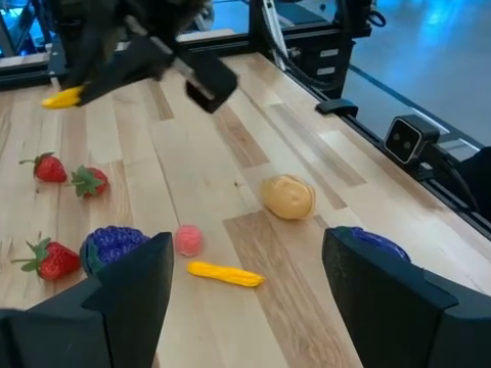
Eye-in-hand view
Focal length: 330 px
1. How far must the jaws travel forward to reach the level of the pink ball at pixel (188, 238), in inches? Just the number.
6.8
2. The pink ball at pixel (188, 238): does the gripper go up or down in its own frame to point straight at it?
down
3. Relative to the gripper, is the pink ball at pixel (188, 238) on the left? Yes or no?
Yes.
